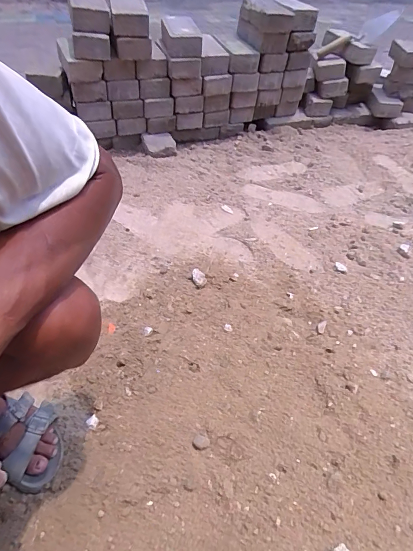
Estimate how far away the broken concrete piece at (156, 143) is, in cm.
132.3
